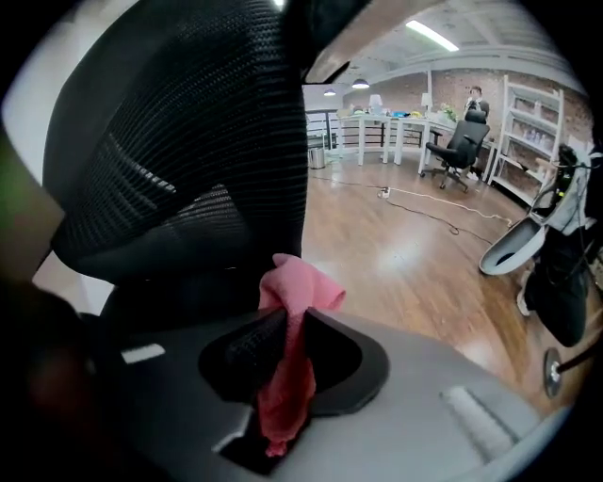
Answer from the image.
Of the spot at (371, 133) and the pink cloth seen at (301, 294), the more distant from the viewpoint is the spot at (371, 133).
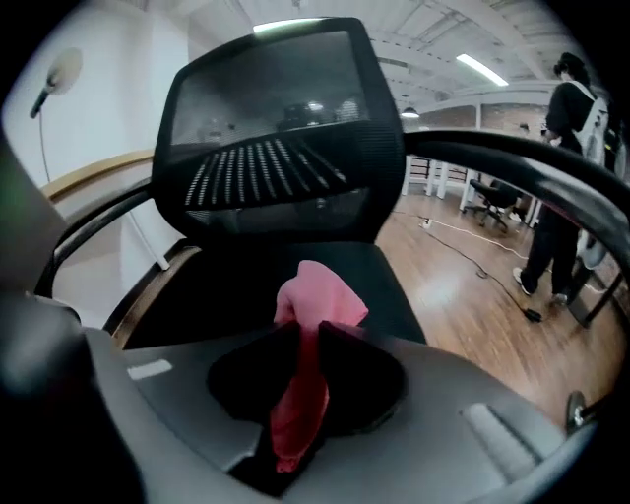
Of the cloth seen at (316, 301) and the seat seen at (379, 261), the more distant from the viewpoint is the seat.
